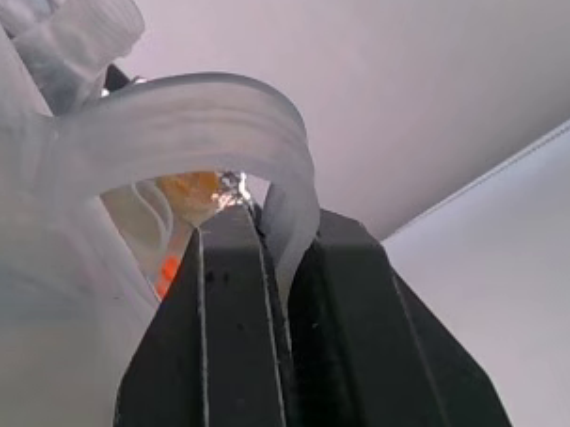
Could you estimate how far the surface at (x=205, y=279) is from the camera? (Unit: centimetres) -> 7.2 centimetres
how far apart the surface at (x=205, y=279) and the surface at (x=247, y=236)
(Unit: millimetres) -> 9 millimetres
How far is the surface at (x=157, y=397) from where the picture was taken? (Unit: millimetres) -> 62 millimetres
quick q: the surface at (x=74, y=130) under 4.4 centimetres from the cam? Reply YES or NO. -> NO
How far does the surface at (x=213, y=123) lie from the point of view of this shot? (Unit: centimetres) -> 8.4 centimetres
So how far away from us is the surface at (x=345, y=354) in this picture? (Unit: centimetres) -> 6.6 centimetres
